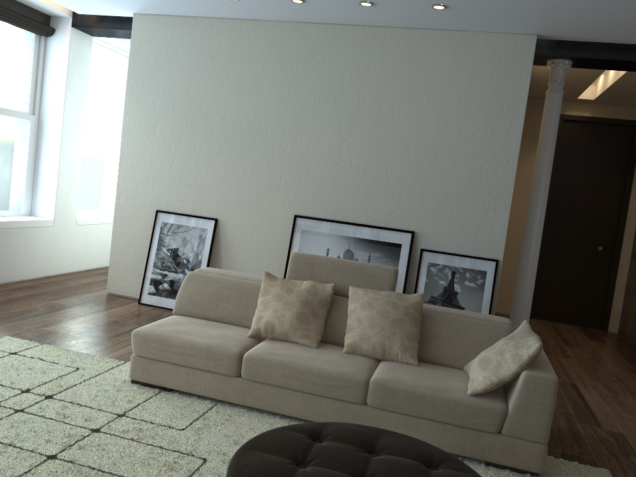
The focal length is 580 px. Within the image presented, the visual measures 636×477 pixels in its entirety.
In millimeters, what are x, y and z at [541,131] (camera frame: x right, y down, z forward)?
(2135, -1021, 5505)

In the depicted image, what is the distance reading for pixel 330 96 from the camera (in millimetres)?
5539

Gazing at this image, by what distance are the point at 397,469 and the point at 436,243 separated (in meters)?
3.29

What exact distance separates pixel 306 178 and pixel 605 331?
4.83 meters

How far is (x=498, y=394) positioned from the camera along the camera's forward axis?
3.32m

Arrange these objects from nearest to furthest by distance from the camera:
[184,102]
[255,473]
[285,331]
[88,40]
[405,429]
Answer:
[255,473]
[405,429]
[285,331]
[184,102]
[88,40]

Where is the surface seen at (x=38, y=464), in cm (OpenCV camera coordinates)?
(-127, 103, 263)

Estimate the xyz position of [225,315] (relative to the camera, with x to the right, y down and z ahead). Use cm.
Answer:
(-66, 55, 410)

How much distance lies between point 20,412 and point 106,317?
7.32ft

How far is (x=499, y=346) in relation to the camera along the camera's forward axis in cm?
337

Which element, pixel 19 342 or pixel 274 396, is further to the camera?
pixel 19 342

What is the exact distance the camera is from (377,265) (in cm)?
405

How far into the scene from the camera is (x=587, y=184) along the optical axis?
306 inches

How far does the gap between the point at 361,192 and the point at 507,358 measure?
261cm

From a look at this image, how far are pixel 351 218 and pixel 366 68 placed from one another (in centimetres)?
142

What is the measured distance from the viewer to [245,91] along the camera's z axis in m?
5.75

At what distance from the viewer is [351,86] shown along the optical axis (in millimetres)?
5482

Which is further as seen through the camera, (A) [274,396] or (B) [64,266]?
(B) [64,266]

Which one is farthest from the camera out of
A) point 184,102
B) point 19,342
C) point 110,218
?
point 110,218

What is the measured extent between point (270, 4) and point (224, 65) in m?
0.90

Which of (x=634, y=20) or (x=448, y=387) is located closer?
(x=448, y=387)

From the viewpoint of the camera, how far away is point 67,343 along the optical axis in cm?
445

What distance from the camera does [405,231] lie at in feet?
17.7
